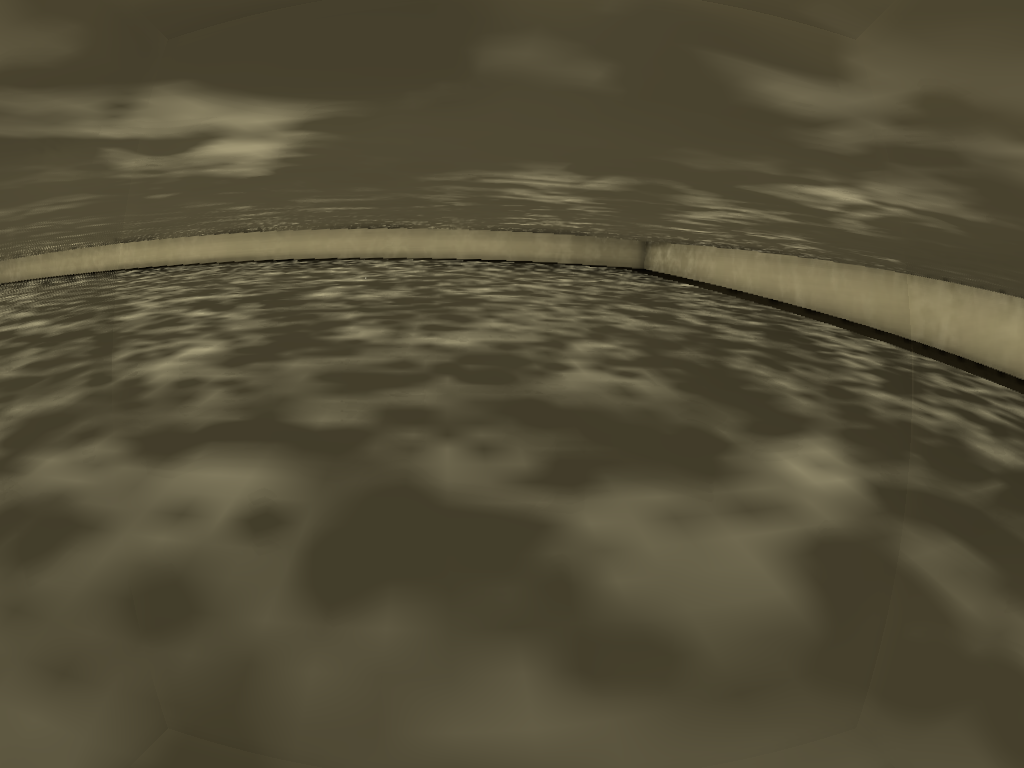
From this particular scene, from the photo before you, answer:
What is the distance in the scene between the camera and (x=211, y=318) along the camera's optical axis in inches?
14.55

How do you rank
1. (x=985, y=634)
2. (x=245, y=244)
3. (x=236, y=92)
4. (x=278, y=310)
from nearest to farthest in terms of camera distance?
(x=236, y=92) < (x=985, y=634) < (x=278, y=310) < (x=245, y=244)

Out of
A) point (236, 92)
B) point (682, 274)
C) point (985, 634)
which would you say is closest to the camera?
point (236, 92)

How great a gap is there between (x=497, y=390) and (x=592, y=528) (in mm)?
109

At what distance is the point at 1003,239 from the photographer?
0.071 meters

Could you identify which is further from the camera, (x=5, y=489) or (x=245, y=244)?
(x=245, y=244)

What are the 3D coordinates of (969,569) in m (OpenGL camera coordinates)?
(0.118, -0.048, -0.087)

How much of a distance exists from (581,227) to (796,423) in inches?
15.52

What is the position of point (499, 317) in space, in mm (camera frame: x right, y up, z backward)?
(-10, 53, -406)

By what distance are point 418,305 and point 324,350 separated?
189 millimetres

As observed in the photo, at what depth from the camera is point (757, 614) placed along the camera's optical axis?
0.084 metres

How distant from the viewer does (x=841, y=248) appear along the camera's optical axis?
0.844 feet

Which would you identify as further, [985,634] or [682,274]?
[682,274]

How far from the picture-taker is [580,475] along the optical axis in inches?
5.64

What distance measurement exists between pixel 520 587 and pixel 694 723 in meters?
0.043

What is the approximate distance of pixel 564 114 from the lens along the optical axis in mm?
54

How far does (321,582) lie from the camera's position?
0.296ft

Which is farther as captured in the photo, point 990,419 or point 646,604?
point 990,419

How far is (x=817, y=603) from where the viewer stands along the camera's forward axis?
0.281 feet

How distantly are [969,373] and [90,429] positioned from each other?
600mm

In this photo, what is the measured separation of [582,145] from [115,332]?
1.312 feet

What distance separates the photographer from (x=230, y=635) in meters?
0.072

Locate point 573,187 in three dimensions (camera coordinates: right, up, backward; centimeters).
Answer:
(1.7, 5.5, -13.5)
